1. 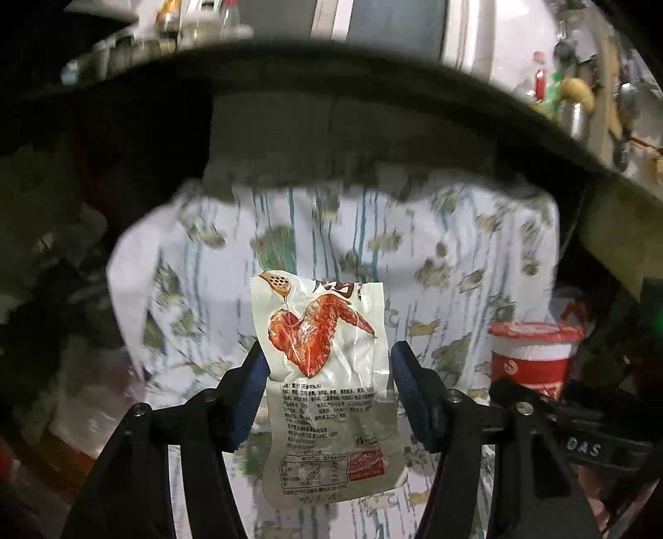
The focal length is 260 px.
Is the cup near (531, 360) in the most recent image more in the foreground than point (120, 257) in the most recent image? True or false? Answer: True.
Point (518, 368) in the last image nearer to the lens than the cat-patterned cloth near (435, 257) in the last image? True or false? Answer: True.
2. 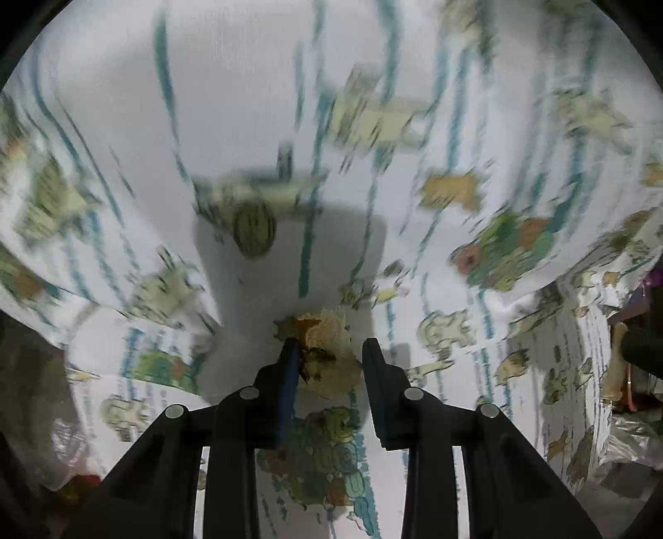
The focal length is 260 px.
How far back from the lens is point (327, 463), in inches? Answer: 5.7
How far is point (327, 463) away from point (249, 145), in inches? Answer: 7.5
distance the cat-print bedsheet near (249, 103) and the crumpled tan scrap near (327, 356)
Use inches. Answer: 4.2
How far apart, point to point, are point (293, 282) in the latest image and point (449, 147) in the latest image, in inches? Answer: 4.0
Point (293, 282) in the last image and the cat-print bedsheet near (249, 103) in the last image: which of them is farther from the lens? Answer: point (293, 282) in the last image
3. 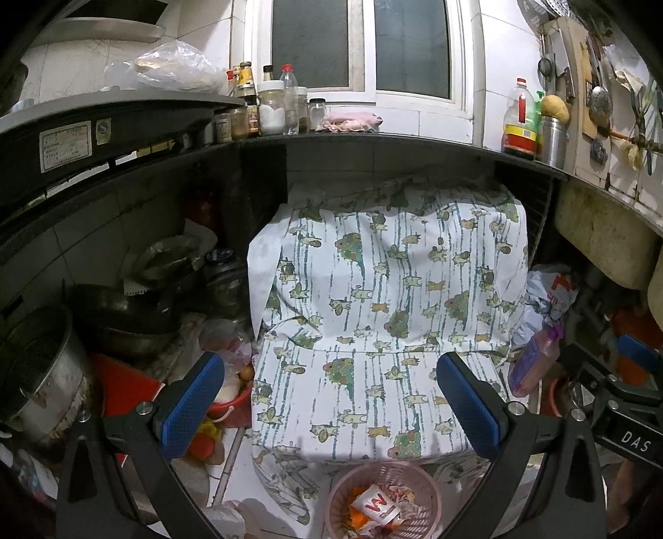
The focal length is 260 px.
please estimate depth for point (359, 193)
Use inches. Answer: 29.5
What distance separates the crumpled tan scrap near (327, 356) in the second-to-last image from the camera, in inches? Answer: 4.6
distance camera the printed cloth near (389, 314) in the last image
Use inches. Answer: 23.7
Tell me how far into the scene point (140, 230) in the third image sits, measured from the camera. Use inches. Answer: 25.6
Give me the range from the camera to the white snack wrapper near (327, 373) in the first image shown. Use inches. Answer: 4.6
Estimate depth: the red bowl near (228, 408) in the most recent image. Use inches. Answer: 20.7
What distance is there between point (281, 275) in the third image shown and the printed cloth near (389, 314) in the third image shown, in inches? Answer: 10.8
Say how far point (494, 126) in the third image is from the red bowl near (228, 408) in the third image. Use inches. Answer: 44.8
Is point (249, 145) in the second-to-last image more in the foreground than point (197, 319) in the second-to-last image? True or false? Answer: True.
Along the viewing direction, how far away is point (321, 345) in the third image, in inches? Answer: 23.1
